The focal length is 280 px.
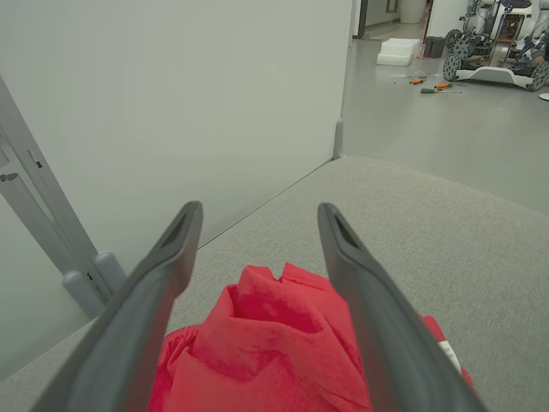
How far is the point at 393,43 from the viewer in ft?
9.317

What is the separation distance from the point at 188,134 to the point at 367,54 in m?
3.600

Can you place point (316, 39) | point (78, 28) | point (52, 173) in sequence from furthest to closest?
point (316, 39) > point (52, 173) > point (78, 28)

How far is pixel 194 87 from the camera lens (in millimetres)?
593

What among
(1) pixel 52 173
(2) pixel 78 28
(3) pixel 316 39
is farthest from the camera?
(3) pixel 316 39

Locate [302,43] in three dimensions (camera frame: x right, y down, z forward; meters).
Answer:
(0.080, -0.467, 0.790)

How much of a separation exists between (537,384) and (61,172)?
70.5 centimetres

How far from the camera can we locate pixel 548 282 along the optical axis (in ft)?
1.209

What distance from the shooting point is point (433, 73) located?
2684mm

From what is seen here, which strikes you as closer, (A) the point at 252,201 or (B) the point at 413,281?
(B) the point at 413,281

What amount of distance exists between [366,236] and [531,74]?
9.341 ft

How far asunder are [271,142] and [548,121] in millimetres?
2034

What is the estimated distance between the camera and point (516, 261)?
395 millimetres

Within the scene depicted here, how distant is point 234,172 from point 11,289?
1.835 ft

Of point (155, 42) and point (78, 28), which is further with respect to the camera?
point (155, 42)

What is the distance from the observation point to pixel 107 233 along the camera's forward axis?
581mm

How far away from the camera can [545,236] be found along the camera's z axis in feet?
1.439

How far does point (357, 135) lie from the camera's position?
1723 millimetres

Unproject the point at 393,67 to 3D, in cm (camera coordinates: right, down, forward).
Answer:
(124.9, -145.7, 295.3)

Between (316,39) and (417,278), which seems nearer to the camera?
(417,278)

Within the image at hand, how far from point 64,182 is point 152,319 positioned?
21.74 inches

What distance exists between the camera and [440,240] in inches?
16.75

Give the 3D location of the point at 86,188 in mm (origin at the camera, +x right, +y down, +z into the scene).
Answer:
(-365, -34, 510)
